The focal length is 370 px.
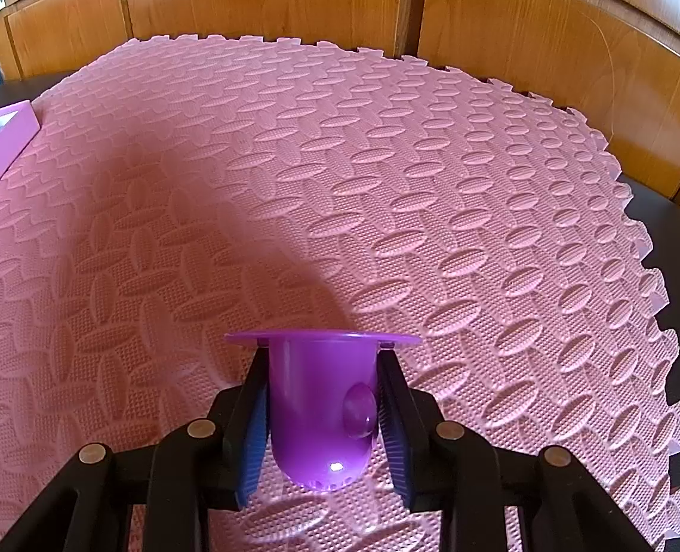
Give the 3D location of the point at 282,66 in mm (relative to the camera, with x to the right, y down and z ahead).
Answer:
(-50, -186, 287)

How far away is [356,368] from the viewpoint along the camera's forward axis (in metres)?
0.095

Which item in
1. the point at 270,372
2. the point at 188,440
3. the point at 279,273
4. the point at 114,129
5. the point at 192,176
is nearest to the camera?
the point at 188,440

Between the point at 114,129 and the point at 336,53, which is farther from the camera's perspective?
the point at 336,53

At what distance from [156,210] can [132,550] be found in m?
0.160

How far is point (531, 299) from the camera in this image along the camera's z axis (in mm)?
154

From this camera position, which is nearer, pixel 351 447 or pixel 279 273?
pixel 351 447

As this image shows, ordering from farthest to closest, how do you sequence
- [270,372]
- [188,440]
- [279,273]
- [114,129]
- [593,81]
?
[593,81], [114,129], [279,273], [270,372], [188,440]

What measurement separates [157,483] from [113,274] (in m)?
0.118

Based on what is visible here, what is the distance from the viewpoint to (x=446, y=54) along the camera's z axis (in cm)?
31.5

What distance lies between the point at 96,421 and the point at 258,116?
0.208m

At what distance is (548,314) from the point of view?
15.0 centimetres

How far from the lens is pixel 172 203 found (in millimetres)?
175

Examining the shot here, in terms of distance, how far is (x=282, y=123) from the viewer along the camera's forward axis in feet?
0.741

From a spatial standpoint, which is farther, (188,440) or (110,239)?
(110,239)

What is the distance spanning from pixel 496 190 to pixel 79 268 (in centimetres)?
23.0

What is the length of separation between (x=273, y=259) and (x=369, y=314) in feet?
0.158

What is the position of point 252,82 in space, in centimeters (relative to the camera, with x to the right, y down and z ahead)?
(-7.0, -15.7, 26.3)

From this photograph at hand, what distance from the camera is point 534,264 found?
0.552ft

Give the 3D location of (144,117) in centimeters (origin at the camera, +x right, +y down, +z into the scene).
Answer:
(-14.5, -11.8, 22.8)

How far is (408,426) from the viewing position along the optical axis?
0.269 feet

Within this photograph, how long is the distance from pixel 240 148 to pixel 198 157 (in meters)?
0.026

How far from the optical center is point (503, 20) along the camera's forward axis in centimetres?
26.5
